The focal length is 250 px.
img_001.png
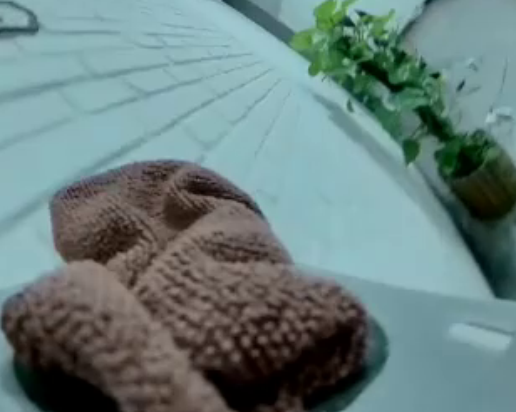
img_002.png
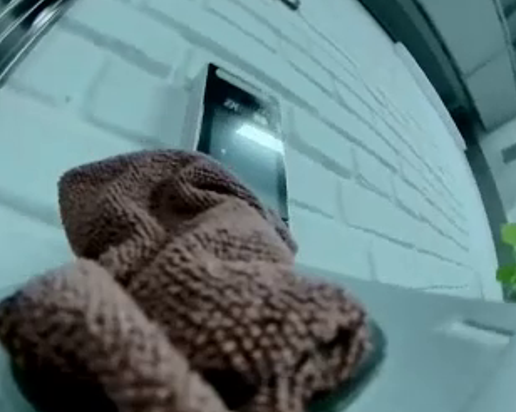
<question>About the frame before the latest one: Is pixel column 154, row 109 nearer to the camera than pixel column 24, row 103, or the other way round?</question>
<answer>Pixel column 24, row 103.</answer>
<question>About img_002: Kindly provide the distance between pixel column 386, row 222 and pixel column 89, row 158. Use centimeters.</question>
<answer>36.0 centimeters.</answer>
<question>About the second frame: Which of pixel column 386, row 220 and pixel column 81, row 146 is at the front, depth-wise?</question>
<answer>Pixel column 81, row 146.</answer>
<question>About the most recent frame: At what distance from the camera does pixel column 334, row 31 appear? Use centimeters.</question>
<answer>53.8 centimeters.</answer>
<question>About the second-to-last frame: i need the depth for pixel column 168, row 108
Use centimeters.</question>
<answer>35.2 centimeters.</answer>
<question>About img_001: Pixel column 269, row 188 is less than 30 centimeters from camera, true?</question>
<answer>No.</answer>
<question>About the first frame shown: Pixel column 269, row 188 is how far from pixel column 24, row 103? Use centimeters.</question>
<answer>34.6 centimeters.</answer>
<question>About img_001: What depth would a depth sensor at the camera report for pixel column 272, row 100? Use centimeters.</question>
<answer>73.6 centimeters.</answer>
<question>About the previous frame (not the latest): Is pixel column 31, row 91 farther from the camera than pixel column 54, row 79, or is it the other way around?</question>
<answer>Pixel column 54, row 79.</answer>
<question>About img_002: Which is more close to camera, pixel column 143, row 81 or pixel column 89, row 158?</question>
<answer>Pixel column 89, row 158.</answer>
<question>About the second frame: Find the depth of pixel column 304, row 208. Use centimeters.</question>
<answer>22.7 centimeters.</answer>
